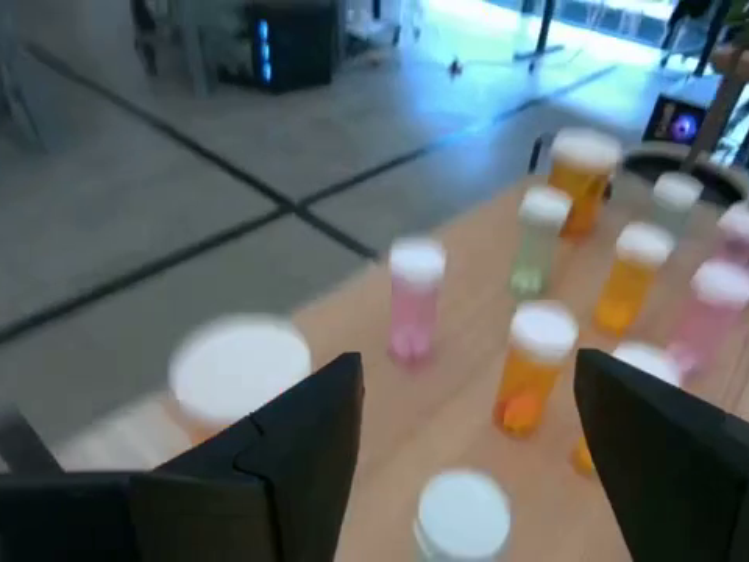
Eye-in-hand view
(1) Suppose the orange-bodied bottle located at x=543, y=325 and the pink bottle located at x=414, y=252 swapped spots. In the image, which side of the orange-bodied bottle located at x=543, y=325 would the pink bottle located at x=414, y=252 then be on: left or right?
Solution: right
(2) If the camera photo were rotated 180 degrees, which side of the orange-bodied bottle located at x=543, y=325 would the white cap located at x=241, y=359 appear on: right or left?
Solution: right
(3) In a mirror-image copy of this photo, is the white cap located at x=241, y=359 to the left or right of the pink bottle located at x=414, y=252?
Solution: right
